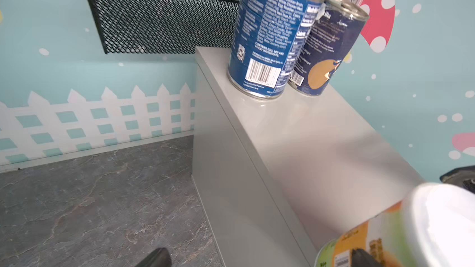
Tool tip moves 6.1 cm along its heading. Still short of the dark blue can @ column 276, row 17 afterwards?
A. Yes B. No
A
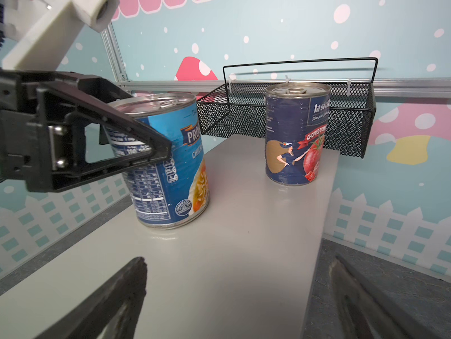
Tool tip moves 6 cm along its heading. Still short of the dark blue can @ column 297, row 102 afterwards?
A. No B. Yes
B
